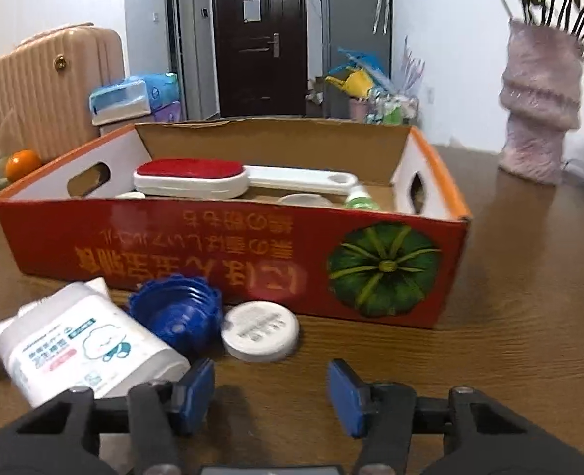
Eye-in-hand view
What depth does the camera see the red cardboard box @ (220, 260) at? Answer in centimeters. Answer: Close to 19.7 cm.
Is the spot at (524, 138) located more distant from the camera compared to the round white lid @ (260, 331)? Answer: yes
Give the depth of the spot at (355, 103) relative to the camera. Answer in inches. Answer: I'd estimate 99.9 in.
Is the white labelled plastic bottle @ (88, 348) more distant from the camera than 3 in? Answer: yes
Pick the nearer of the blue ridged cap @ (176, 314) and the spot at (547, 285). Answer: That would be the blue ridged cap @ (176, 314).
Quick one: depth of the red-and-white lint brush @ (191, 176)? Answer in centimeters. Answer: 34.2 cm.
